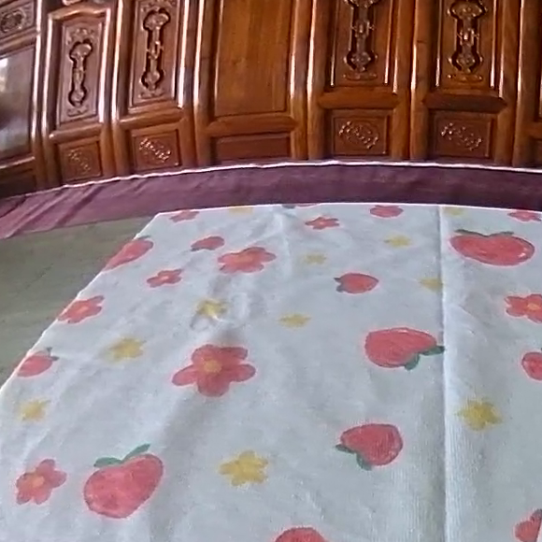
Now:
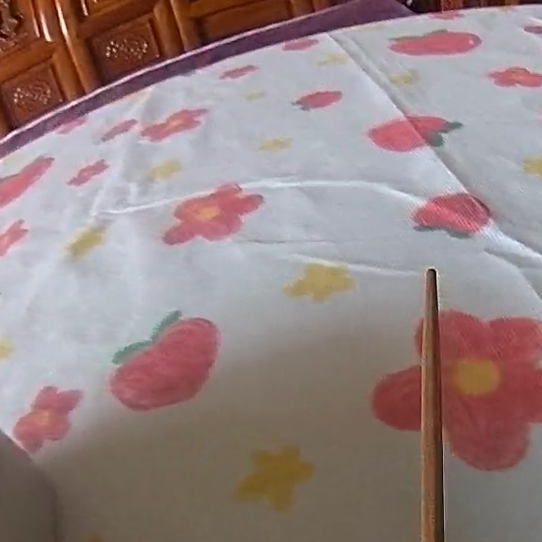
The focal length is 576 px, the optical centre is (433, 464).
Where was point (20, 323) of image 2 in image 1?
out of view
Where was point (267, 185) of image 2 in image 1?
out of view
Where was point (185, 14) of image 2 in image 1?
[525, 130]
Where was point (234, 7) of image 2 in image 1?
out of view
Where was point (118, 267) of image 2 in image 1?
out of view
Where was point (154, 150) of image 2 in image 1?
out of view
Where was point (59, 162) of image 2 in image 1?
out of view
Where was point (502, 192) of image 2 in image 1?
out of view
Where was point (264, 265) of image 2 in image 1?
out of view
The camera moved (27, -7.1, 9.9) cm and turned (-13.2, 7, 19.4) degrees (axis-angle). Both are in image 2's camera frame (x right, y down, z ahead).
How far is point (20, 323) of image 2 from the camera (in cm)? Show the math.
Match in image 1: out of view, so can't triangulate
Depth by eye ~ 24.2 cm
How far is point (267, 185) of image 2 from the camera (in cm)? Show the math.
Match in image 1: out of view, so can't triangulate
Depth by eye ~ 28.0 cm
